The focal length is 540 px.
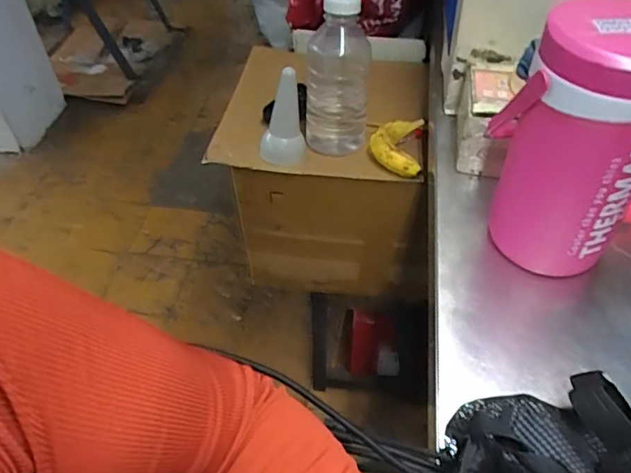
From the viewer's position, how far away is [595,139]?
419 mm

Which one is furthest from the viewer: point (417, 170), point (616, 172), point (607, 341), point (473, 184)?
point (417, 170)

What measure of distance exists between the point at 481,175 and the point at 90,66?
2.091 meters

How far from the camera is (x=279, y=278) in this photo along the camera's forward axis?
3.272 ft

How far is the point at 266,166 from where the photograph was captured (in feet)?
2.616

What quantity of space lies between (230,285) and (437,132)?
975 millimetres

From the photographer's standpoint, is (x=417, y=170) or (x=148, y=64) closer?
(x=417, y=170)

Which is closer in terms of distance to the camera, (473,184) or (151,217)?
(473,184)

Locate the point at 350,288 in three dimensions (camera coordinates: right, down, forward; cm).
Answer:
(6.4, 9.6, 98.0)

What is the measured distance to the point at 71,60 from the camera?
7.695 feet

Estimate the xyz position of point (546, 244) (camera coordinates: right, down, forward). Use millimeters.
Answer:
(229, 8, 524)

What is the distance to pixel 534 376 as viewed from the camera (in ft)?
1.504

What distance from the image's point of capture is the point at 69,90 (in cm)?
225.2

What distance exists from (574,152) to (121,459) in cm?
40.2

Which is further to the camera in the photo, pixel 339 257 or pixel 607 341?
pixel 339 257

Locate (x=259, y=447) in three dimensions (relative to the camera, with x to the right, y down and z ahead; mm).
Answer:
(-31, 118, 304)

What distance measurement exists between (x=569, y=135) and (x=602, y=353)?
19.6 centimetres

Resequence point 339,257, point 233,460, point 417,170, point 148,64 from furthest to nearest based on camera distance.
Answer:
point 148,64
point 339,257
point 417,170
point 233,460

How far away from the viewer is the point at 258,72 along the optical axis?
0.936 meters

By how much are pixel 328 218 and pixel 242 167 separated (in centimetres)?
15.5

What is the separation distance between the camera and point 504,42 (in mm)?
656

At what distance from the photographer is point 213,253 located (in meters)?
1.684

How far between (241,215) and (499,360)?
0.527m
